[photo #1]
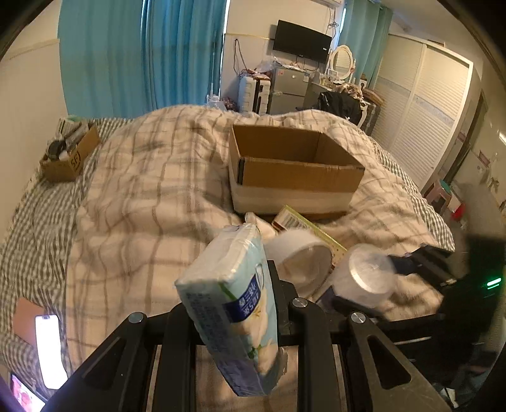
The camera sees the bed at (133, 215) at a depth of 231 mm.
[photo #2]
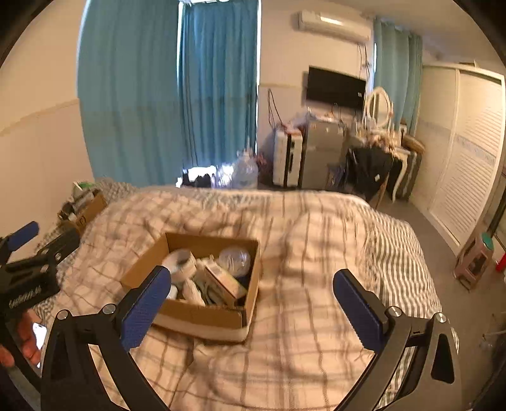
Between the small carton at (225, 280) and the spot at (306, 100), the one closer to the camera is the small carton at (225, 280).
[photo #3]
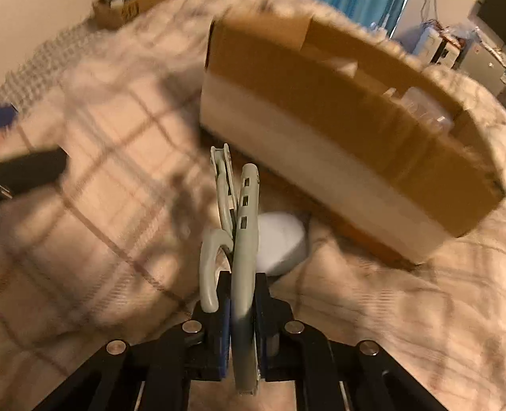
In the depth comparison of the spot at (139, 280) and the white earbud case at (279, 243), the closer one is the spot at (139, 280).
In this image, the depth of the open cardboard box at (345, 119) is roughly 128 mm.
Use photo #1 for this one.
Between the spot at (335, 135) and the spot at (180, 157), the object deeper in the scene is the spot at (335, 135).
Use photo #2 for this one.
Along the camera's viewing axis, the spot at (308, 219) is 457 mm out.
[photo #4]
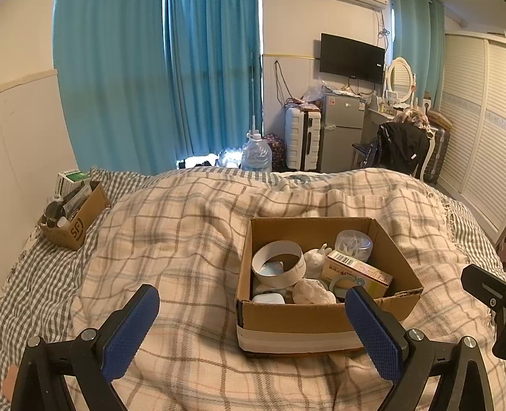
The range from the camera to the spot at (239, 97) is 2128 mm.
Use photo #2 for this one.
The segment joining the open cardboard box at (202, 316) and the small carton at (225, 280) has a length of 96 mm.
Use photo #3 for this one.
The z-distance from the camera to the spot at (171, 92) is 193 mm.
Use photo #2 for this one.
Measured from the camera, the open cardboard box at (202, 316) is 250 mm away.
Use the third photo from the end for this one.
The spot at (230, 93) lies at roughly 1970 mm from the camera.
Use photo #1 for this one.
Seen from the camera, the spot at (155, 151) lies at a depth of 372 mm.
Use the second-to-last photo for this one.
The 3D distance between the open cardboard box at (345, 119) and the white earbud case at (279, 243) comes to 92 mm.
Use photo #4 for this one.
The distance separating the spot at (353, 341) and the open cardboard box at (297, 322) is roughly 92 mm.
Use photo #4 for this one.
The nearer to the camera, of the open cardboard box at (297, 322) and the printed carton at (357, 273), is the open cardboard box.
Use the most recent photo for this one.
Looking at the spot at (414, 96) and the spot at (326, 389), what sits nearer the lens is the spot at (326, 389).
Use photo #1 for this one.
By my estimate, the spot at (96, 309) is 175 mm from the camera.
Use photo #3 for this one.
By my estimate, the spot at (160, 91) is 188 mm from the camera.
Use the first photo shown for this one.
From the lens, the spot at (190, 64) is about 1645 mm away.
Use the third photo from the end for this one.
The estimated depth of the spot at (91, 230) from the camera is 461 mm.
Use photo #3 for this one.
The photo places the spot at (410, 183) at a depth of 126 mm.
